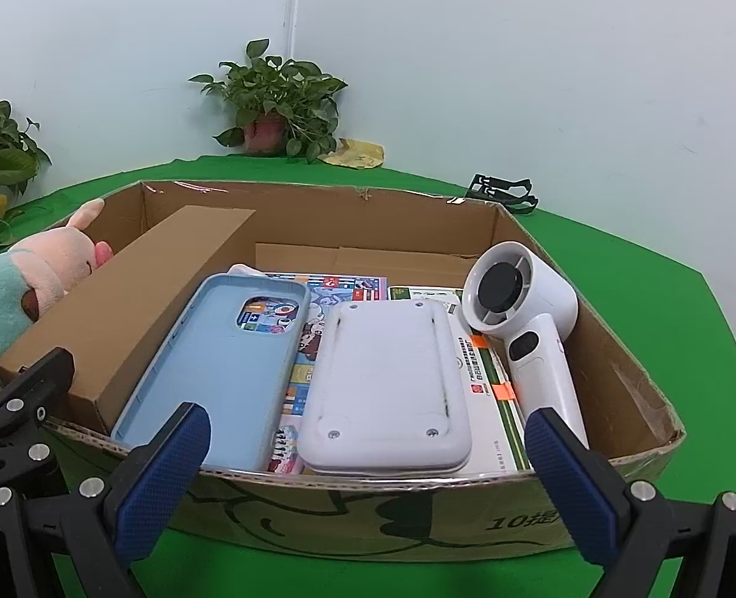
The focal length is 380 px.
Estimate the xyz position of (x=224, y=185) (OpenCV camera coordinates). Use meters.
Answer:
(-0.162, -0.128, 0.390)

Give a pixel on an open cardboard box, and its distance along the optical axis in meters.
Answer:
[636,381], 0.137 meters

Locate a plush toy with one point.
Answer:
(9, 295)

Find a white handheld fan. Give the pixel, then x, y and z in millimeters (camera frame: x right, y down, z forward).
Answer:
[527,315], at (83, 9, 183)

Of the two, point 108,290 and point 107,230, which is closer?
point 108,290

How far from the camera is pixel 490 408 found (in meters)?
0.165

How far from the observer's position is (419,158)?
2.971ft

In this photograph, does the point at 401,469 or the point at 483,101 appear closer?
the point at 401,469

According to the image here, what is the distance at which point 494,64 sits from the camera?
0.689 m

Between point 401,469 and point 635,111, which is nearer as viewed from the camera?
point 401,469

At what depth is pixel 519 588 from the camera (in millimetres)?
116

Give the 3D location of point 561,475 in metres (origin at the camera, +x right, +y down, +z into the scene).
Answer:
(0.049, 0.045, 0.078)

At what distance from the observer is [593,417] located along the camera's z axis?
0.163 metres

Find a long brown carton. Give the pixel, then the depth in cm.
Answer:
[138,302], 18.6 cm

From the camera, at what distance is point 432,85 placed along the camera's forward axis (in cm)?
80.3

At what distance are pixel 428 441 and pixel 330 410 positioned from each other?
0.039 meters

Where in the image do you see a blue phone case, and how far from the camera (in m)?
(235, 363), 0.185 m

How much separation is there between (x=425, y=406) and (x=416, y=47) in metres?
0.935

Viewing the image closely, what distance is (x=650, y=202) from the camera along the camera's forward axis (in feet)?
1.944

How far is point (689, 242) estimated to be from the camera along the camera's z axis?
1.834ft

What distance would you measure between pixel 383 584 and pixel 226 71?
1.218m

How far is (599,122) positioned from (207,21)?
106.1 centimetres
